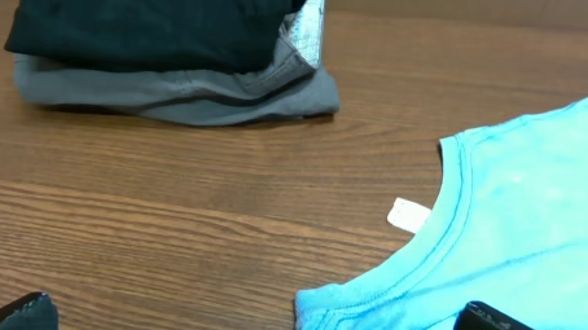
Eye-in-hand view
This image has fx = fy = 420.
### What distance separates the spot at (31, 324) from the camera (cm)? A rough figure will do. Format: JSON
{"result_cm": 8}

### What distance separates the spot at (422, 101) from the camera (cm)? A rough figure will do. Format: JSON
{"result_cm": 40}

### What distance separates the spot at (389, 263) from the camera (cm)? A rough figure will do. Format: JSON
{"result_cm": 26}

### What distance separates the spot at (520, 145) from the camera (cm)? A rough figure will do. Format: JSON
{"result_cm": 35}

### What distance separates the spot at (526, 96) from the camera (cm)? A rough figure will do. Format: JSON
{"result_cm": 42}

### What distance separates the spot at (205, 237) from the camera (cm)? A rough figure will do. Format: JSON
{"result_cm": 26}

